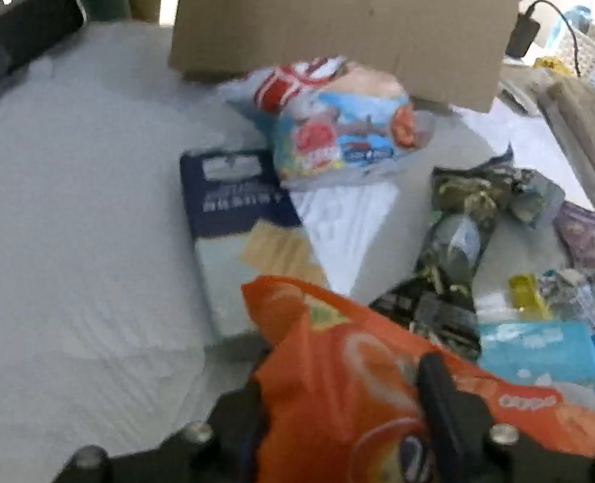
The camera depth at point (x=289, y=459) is 0.081 meters.
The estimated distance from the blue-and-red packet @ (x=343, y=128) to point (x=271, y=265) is 0.073 meters.
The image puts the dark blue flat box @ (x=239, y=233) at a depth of 0.163 meters.
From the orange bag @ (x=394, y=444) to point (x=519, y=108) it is 0.421 meters.
